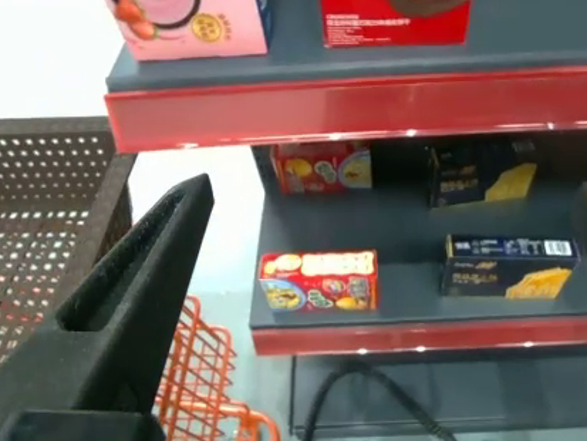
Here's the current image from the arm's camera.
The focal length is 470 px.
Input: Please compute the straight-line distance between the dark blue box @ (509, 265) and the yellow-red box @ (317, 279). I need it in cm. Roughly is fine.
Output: 27cm
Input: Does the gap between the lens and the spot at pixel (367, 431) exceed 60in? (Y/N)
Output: N
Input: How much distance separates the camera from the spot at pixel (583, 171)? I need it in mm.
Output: 759mm
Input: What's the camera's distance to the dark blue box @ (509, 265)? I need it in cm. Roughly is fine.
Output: 60cm
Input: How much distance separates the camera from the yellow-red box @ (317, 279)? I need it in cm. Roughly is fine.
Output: 66cm
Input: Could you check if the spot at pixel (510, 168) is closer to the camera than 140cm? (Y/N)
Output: Y
